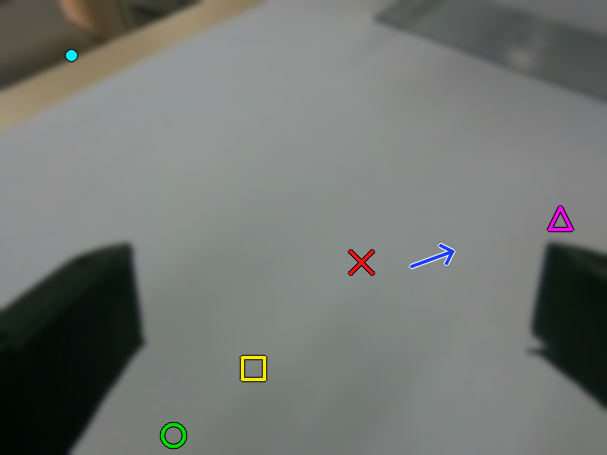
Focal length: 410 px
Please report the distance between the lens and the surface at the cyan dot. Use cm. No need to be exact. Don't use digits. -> one hundred sixty-nine centimetres
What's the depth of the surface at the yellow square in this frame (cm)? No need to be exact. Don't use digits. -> nineteen centimetres
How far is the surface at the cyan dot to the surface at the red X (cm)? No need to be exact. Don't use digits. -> one hundred ninety-one centimetres
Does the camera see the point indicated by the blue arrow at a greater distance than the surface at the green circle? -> yes
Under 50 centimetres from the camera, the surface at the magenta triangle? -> yes
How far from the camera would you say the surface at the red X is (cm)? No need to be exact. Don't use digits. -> twenty-two centimetres
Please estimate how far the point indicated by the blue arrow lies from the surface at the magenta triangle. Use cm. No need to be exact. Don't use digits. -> seven centimetres
